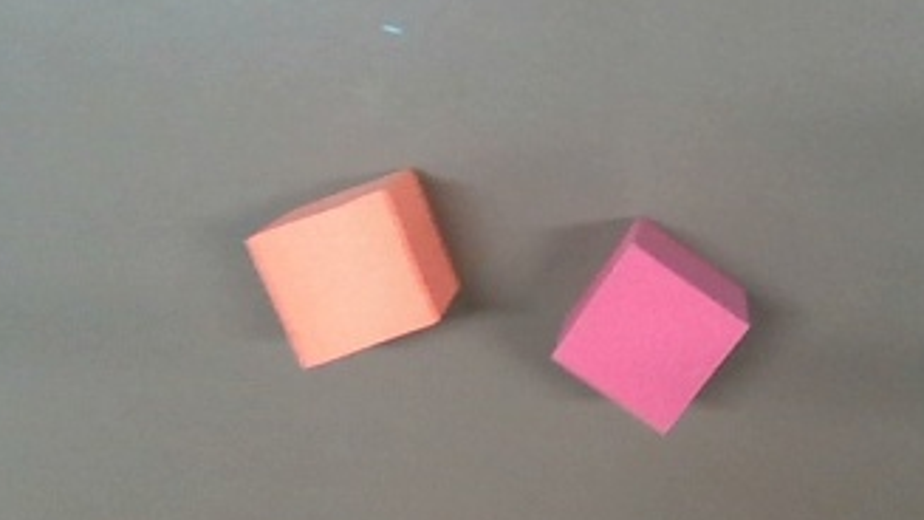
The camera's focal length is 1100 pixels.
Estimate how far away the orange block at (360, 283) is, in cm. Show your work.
True size ≈ 6.1 cm
Edges: (329, 199), (381, 340)
Size in pixels = √((381 − 329)² + (340 − 199)²) = 150 px
Distance = focal length × true size ÷ size in pixels = 1100 × 6.1 ÷ 150 = 44.7 cm
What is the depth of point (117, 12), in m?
0.48
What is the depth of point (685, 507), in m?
0.55
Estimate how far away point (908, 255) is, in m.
0.50
